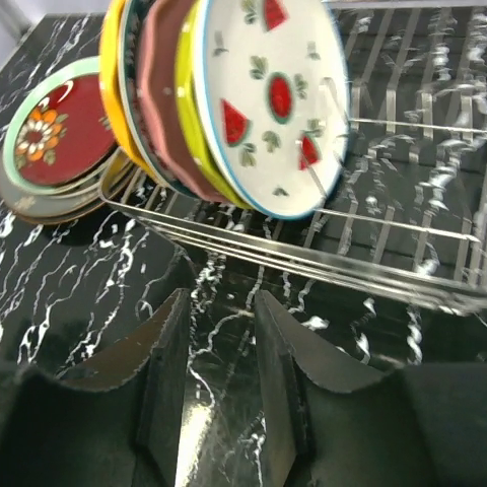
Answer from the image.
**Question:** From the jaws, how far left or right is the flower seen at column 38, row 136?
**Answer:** 230 mm left.

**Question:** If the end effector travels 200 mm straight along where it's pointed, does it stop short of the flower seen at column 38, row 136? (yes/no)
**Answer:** Yes.

